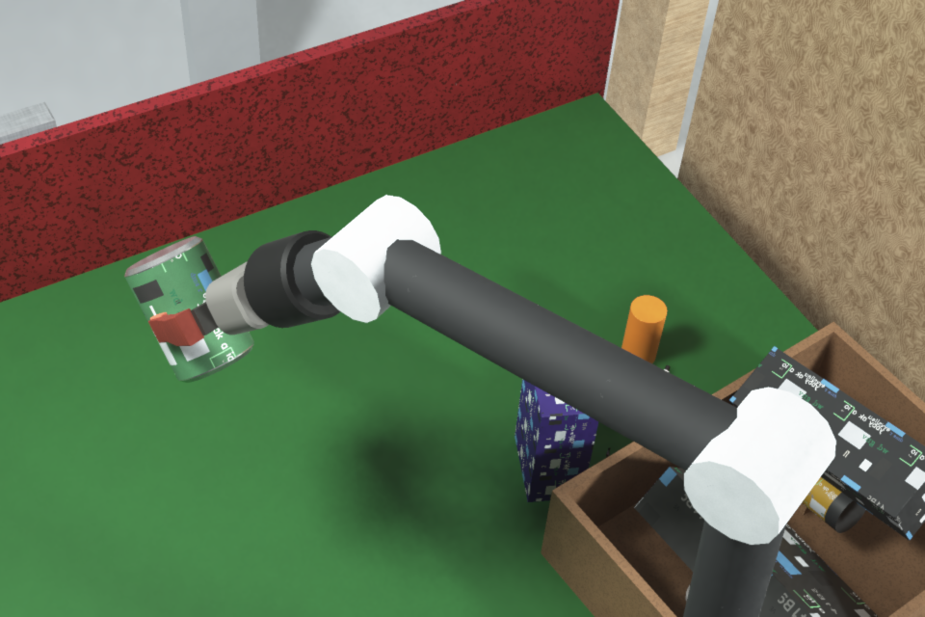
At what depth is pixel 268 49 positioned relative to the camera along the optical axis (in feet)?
9.788

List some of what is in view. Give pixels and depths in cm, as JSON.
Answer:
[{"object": "cylinder", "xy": [645, 327], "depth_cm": 161.4}, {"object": "box", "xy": [862, 444], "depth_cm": 139.8}]

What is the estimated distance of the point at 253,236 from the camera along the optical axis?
177.5cm

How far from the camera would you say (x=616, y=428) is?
911 mm

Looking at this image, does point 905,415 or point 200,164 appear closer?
point 905,415

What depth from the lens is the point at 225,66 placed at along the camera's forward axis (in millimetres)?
2719

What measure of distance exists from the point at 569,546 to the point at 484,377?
0.931 ft

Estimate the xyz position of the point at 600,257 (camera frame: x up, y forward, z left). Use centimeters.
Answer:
(6.4, 178.2, -17.4)

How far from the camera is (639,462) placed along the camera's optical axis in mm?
1469

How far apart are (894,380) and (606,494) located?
0.340 meters

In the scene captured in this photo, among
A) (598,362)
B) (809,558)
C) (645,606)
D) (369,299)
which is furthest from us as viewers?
(809,558)

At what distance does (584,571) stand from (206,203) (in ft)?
2.201

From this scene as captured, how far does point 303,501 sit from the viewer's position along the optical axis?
1525mm

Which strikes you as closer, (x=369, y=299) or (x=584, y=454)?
(x=369, y=299)

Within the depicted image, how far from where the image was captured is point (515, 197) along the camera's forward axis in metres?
1.845

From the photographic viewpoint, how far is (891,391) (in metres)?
1.526

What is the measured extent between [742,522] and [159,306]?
0.566m

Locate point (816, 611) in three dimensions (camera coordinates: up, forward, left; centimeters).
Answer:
(-27.9, 130.1, -32.6)
